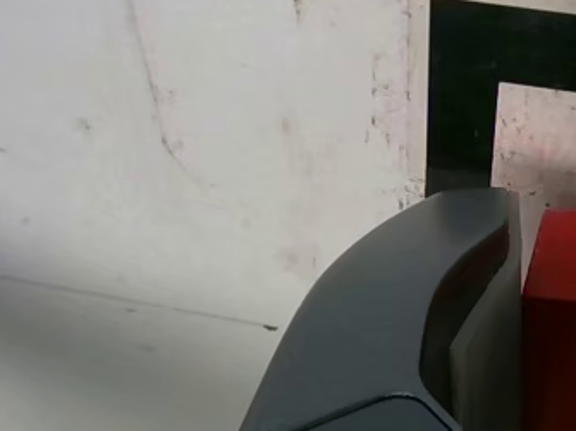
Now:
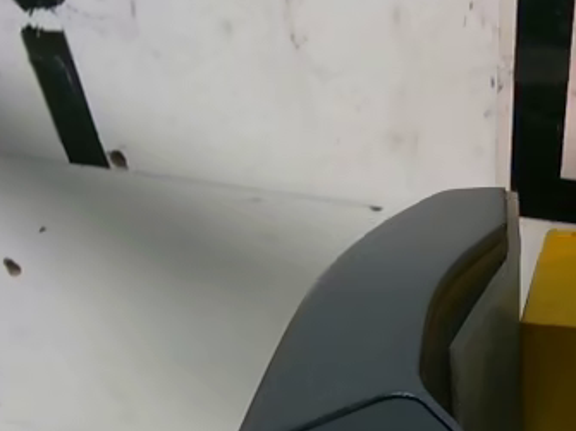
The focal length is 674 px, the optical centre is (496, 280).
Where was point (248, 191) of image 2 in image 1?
[122, 301]
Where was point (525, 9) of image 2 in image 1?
[437, 129]
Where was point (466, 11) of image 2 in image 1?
[368, 126]
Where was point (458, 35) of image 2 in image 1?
[359, 151]
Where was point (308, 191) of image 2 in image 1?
[192, 305]
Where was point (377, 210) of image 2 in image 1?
[273, 329]
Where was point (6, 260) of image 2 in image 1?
out of view
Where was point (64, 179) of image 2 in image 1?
out of view
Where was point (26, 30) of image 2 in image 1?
out of view
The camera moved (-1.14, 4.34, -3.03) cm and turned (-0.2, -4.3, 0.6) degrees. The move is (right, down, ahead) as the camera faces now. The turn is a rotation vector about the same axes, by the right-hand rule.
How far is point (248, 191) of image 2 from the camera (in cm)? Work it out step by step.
Same point in image 1: (122, 301)
Lens distortion: small
Corrected for the turn = (122, 301) rotated by (0.2, 4.3, -0.6) degrees = (186, 301)
Disparity in y = 301 - 191 = 110 px
Pixels from centre = 301 - 280 = 21 px
Depth = (focal length * move down - pixels from centre * move ahead) / disparity = (674 * 4.34 - 21 * (-3.03)) / 110 = (2925.16 - (-63.63)) / 110 = 2988.79 / 110 = 27.2 cm
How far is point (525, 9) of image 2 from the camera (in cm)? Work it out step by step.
Same point in image 1: (437, 129)
Lens distortion: small
Corrected for the turn = (437, 129) rotated by (0.2, 4.3, -0.6) degrees = (486, 127)
Disparity in y = 127 - 9 = 118 px
Pixels from centre = 127 - 280 = -153 px
Depth = (focal length * move down - pixels from centre * move ahead) / disparity = (674 * 4.34 - (-153) * (-3.03)) / 118 = (2925.16 - 463.59) / 118 = 2461.57 / 118 = 20.9 cm
